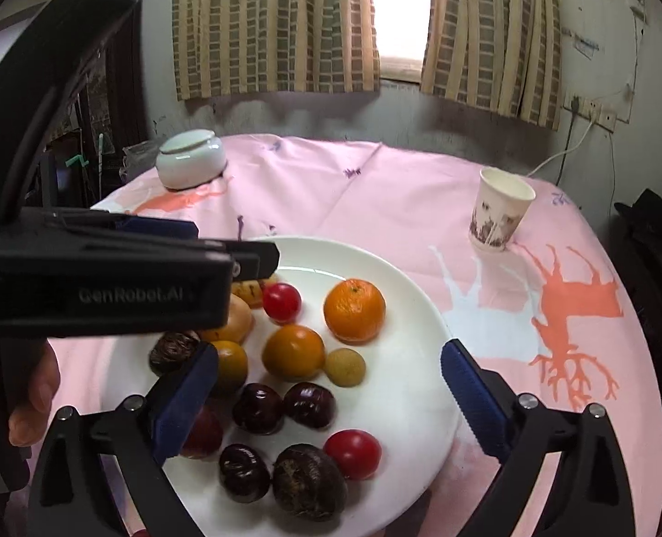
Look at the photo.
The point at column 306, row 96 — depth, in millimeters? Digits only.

942

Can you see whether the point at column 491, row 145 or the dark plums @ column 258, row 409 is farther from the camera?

point at column 491, row 145

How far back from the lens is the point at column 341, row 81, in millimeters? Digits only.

774

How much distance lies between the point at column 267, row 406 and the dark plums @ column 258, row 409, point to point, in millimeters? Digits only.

6

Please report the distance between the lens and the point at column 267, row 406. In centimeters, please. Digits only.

15.0

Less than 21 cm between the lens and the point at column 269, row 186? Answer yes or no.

no

